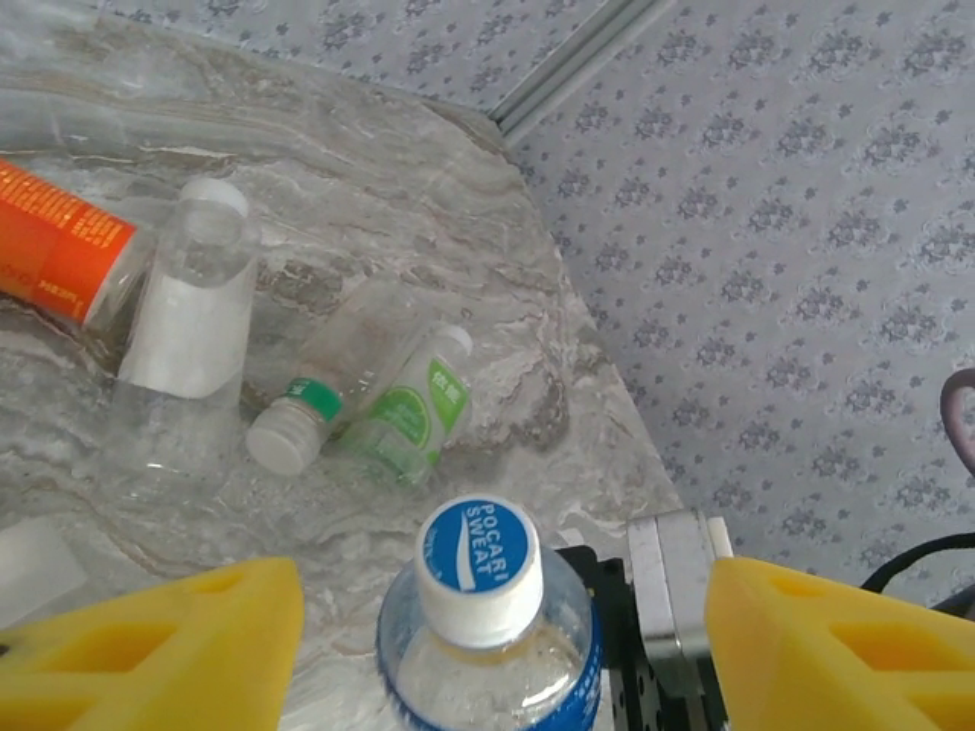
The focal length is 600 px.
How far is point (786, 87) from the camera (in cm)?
64.7
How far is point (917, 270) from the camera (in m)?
0.607
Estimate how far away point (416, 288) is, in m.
0.543
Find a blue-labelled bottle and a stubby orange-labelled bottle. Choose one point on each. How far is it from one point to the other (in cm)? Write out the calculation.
Blue-labelled bottle: pixel (489, 643), depth ≈ 15.1 cm
Stubby orange-labelled bottle: pixel (72, 259), depth ≈ 28.3 cm
Difference across the image ≈ 23.5 cm
Depth difference = 28.3 - 15.1 = 13.2 cm
Distance = sqrt(difference across the image^2 + depth difference^2) = sqrt(23.5^2 + 13.2^2) = 27.0 cm
